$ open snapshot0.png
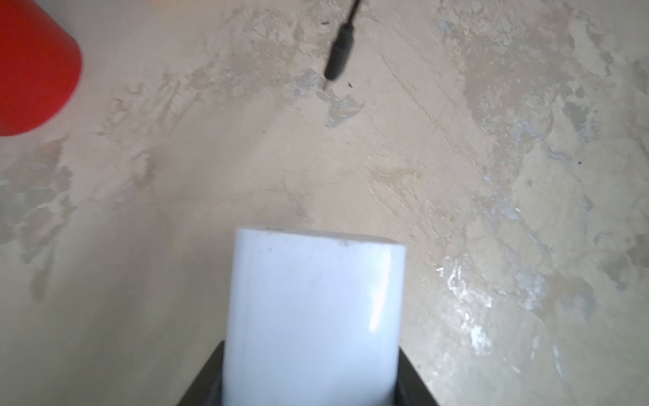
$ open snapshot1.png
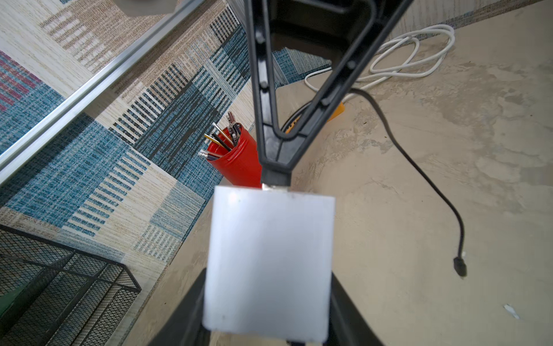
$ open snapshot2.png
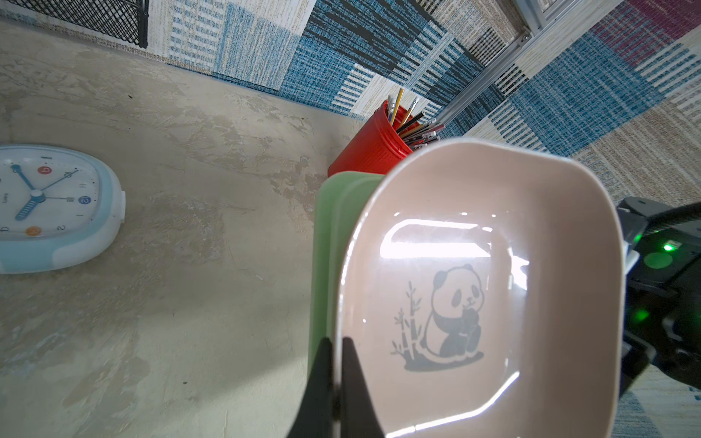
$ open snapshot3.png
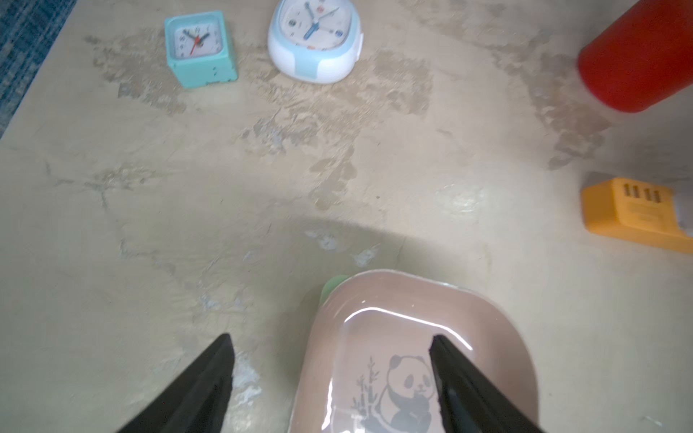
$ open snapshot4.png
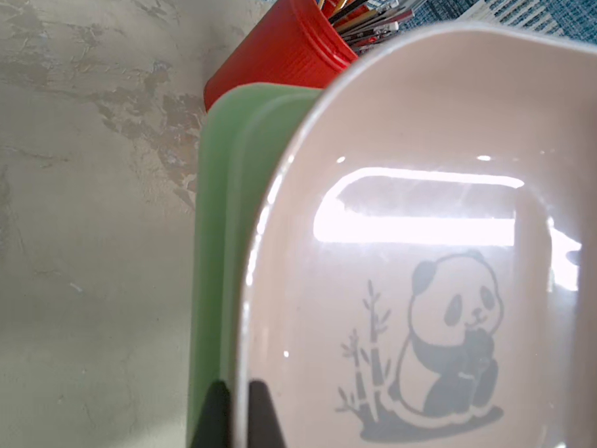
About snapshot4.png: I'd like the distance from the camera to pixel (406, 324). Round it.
14 cm
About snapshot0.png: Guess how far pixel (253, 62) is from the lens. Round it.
22 cm
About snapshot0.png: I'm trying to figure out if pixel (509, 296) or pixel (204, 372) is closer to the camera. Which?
pixel (204, 372)
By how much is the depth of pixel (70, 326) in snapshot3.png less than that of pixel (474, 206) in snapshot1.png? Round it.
5 cm
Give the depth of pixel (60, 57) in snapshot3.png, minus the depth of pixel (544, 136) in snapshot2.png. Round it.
-39 cm
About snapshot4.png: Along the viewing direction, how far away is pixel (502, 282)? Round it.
16 cm
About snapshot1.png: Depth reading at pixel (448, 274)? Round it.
22 cm
